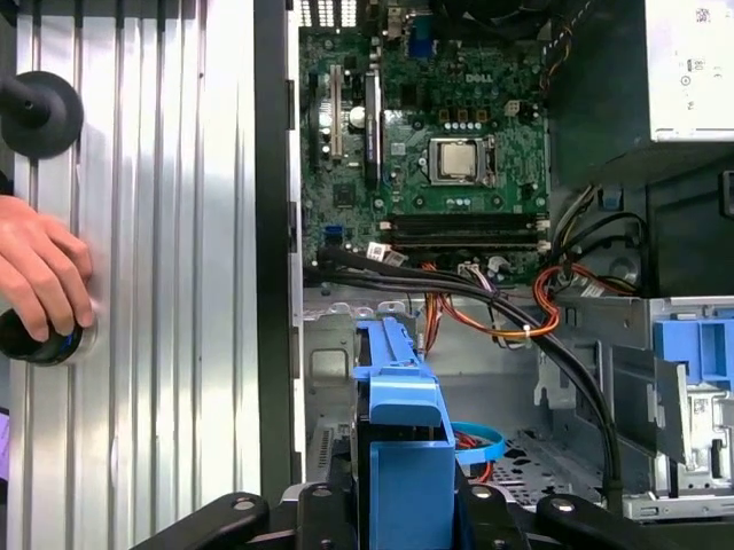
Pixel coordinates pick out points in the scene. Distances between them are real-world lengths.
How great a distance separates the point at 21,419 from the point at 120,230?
0.659 ft

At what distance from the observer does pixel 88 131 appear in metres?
0.439

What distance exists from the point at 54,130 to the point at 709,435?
0.593 m

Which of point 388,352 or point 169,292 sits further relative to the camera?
point 169,292

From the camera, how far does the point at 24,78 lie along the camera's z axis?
429mm

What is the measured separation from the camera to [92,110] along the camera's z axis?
440 mm

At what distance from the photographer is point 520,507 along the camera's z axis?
0.109m

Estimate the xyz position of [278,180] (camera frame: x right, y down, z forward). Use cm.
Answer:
(-5.4, -6.0, 27.1)

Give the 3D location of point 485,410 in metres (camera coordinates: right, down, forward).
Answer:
(0.116, 0.128, 0.445)

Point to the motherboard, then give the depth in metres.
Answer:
(447, 138), 0.433 metres

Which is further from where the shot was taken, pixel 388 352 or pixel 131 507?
pixel 131 507

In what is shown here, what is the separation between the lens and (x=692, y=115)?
30.0 centimetres

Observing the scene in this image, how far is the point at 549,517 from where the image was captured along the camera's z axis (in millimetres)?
101

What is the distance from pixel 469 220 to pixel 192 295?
27.5cm

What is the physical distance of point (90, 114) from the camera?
43.9 centimetres

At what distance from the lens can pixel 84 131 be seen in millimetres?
439

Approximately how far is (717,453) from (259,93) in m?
0.370

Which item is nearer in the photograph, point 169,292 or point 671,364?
point 671,364
